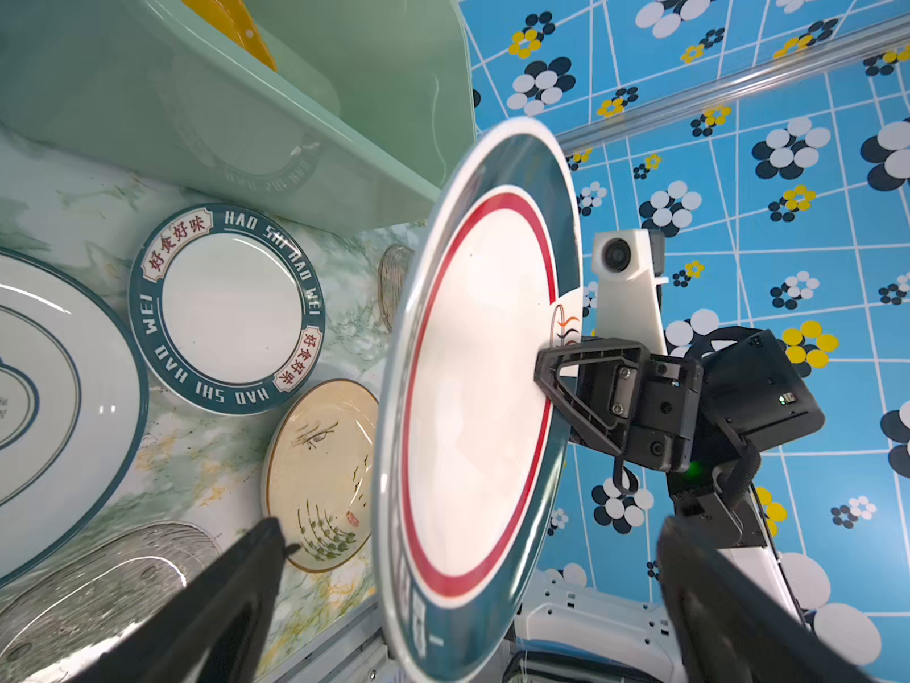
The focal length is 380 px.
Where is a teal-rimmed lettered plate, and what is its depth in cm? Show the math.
Pixel: (227, 297)
Endpoints: (141, 350), (313, 268)
Apparent size = sqrt((313 - 141)**2 + (350 - 268)**2) = 191 px
Real size ~ 17.6 cm
Depth = focal length * real size / apparent size = 380 * 17.6 / 191 = 35.0 cm
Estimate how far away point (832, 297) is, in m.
0.657
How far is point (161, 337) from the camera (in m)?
0.294
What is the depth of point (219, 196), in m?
0.353
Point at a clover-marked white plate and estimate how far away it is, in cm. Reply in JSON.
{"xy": [22, 373], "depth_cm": 23.1}
